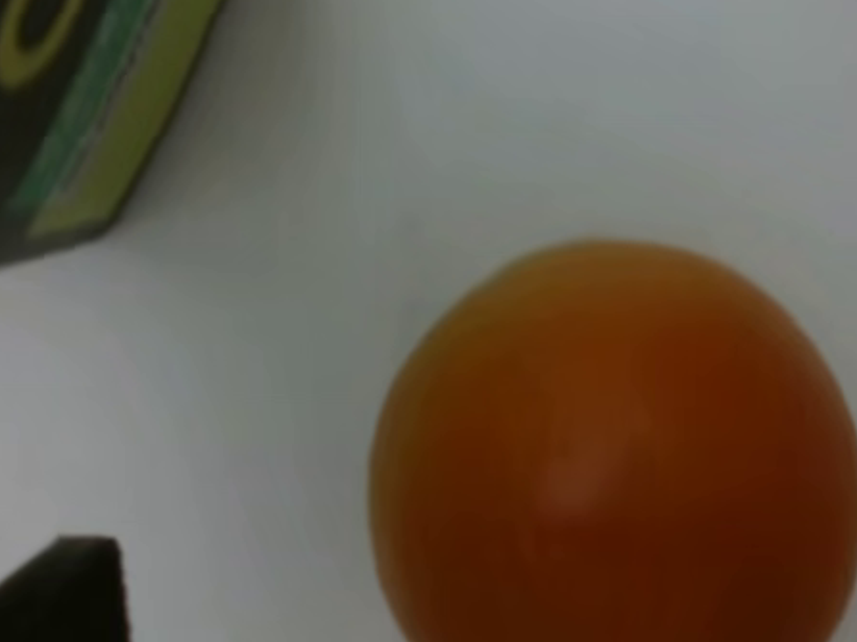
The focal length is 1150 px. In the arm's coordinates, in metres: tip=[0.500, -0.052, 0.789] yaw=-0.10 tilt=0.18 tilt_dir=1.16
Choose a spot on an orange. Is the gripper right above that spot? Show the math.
Orange: at (621, 502)
Spot straight below the gripper: (480, 410)
Offset right in the picture ≈ 0.015 m
Offset up in the picture ≈ 0.001 m
Picture right, in the arm's axes = (cos(yaw), sin(yaw)) = (cos(-0.10), sin(-0.10)) = (0.995, -0.100)
Picture up, in the arm's axes = (-sin(yaw), cos(yaw)) = (0.100, 0.995)
Move = offset right × picture right + offset up × picture up = 0.015 × (0.995, -0.100) + 0.001 × (0.100, 0.995) = (0.015, -0.001) m
Target = tip + move = (0.500, -0.052) + (0.015, -0.001) = (0.515, -0.053) m
Distance to move = √(0.015² + (-0.001)²) = 0.015 m
Lined up (within 0.02 m)? 0.015 < 0.02, so yes
